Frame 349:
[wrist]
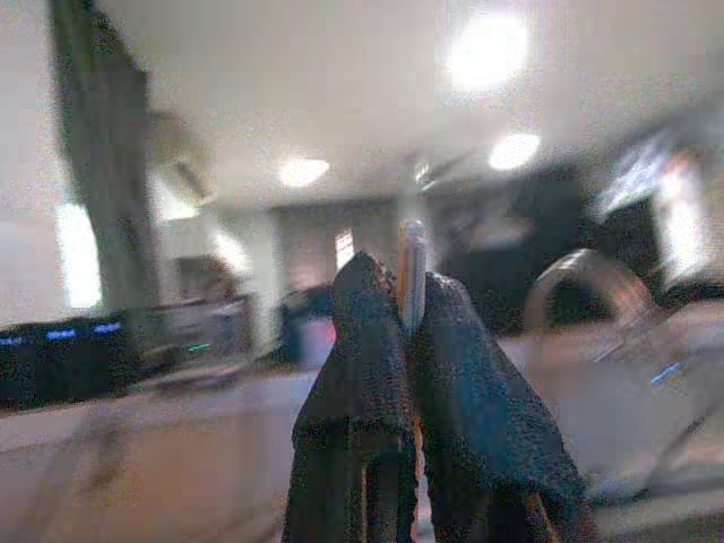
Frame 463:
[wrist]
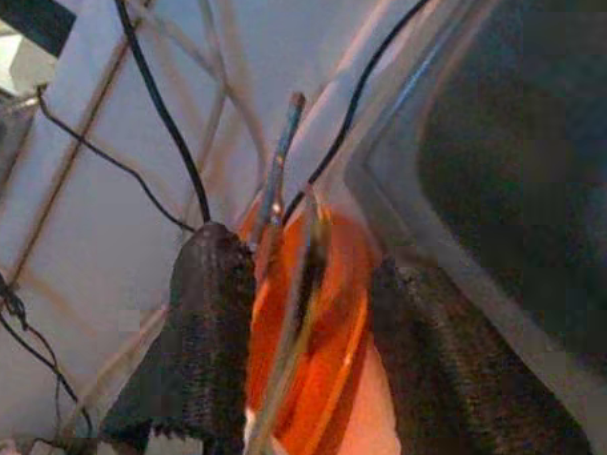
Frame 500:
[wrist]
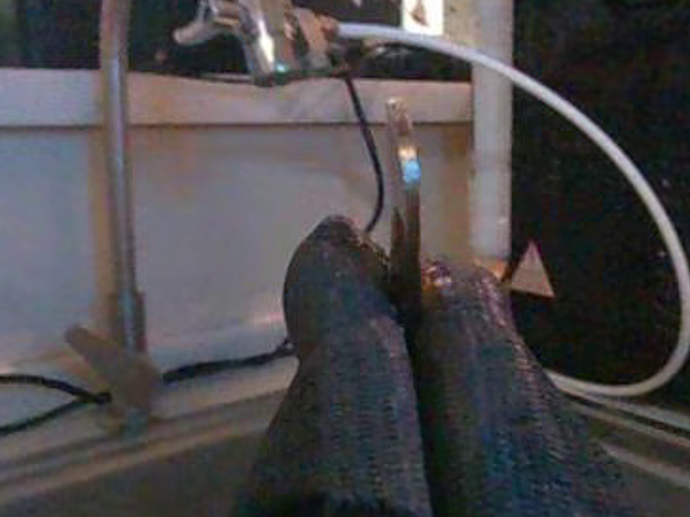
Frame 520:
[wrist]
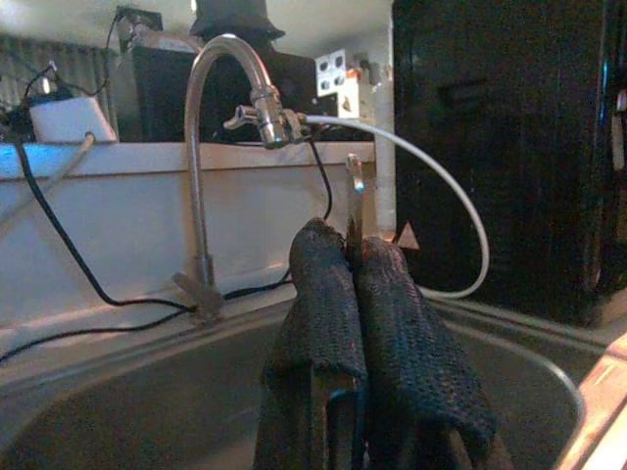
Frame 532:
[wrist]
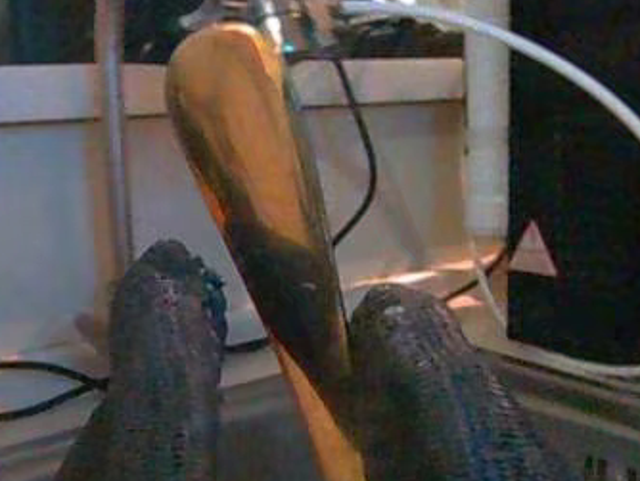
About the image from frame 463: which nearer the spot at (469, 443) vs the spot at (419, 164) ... The spot at (469, 443).
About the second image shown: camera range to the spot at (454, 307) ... 7.8 centimetres.
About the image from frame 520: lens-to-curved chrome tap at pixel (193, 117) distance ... 46.9 centimetres.
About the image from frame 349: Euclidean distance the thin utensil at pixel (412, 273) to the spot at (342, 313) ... 1.4 centimetres.
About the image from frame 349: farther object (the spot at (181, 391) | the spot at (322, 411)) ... The spot at (181, 391).
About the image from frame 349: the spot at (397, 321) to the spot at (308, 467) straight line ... 2.8 centimetres.
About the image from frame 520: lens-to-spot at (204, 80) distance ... 44.3 centimetres.
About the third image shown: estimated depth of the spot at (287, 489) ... 6.1 centimetres.
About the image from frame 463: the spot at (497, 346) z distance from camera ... 7.2 centimetres.
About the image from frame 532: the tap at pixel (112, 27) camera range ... 47.6 centimetres.
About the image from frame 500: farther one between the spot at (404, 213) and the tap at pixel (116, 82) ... The tap at pixel (116, 82).
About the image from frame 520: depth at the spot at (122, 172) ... 47.4 centimetres.
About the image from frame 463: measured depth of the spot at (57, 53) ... 48.1 centimetres.
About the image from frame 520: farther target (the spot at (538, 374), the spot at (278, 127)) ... The spot at (538, 374).
